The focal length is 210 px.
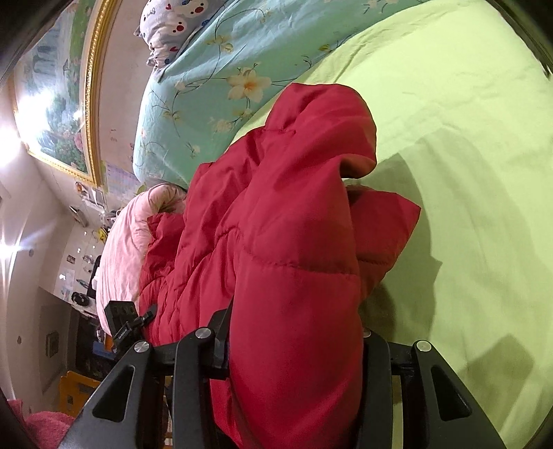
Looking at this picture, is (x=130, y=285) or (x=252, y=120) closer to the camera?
(x=252, y=120)

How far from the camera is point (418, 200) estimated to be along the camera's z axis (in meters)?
0.158

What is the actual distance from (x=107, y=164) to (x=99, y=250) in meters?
1.869

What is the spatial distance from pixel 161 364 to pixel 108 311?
0.402 meters

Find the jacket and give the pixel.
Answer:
(286, 242)

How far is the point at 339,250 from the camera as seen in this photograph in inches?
3.01

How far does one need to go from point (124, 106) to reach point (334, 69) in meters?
0.937

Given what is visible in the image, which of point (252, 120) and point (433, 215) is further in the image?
point (252, 120)

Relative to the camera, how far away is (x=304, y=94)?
13.9 cm

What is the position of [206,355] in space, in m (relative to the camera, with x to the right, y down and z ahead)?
(-0.028, 0.046, 0.068)

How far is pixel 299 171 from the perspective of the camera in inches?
3.97

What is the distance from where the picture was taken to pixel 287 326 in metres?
0.064

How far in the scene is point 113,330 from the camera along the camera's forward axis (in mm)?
283

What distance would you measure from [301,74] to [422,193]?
0.400m

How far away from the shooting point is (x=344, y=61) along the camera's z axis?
11.49 inches

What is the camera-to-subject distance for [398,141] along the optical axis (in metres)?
0.191

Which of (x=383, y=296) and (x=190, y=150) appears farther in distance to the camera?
(x=190, y=150)

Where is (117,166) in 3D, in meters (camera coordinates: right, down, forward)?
(-1.068, -0.459, 1.041)
